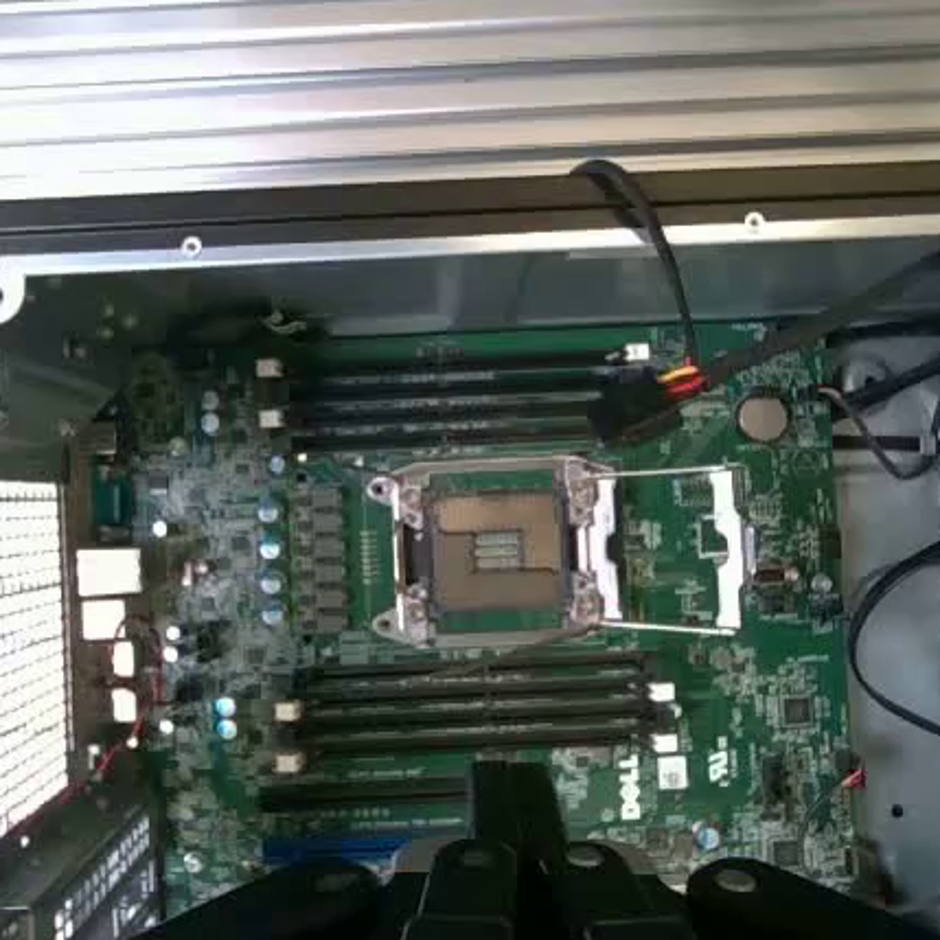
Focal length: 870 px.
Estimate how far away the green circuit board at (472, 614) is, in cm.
36.2
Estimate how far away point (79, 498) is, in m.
0.339
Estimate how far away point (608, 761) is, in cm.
35.6
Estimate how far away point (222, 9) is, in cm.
38.7
